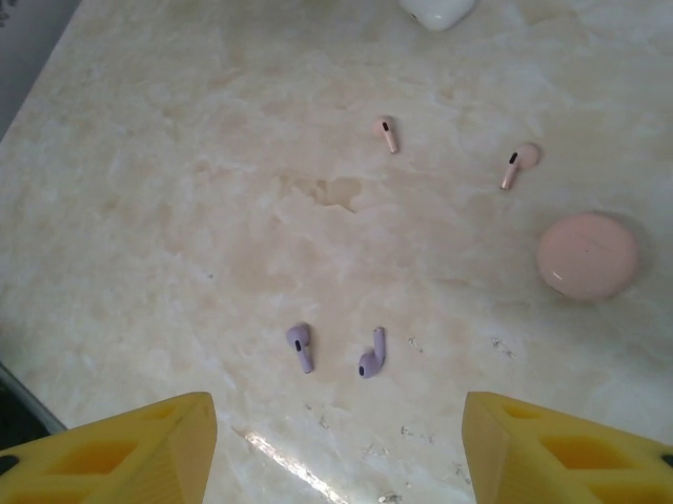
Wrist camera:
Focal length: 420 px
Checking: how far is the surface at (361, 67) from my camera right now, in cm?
34.7 centimetres.

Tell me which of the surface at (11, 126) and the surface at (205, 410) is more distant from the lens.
The surface at (11, 126).

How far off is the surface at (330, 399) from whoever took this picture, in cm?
27.7 centimetres.

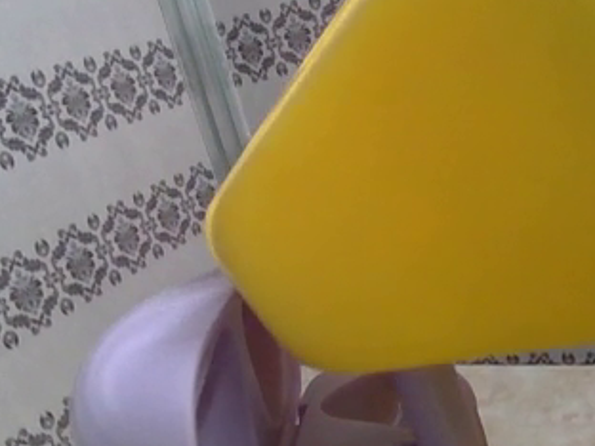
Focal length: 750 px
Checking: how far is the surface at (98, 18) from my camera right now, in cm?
73.7 centimetres.

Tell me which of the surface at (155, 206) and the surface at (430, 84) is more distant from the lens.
The surface at (155, 206).

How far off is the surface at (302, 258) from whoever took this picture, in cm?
5.2 centimetres.

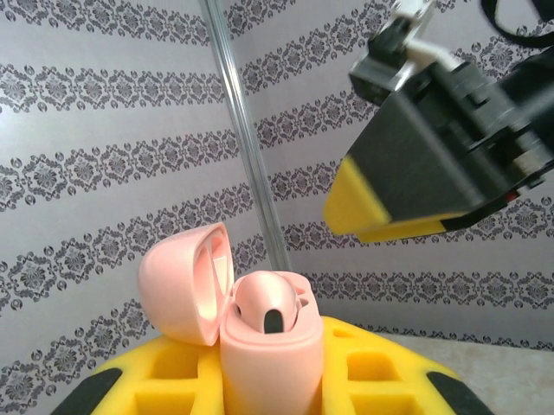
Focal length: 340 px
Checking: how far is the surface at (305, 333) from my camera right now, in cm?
6.2 centimetres.

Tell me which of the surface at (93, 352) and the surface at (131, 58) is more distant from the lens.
The surface at (131, 58).

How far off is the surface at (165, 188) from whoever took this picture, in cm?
67.5 centimetres.

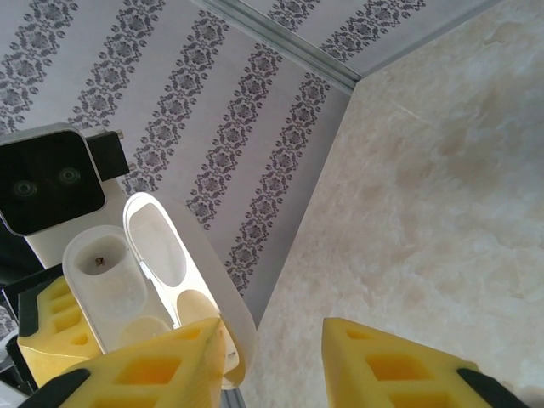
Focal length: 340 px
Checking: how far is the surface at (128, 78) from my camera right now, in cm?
67.8 centimetres.

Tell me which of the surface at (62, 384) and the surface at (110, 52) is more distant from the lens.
The surface at (110, 52).

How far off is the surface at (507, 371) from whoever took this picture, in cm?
25.3 centimetres.

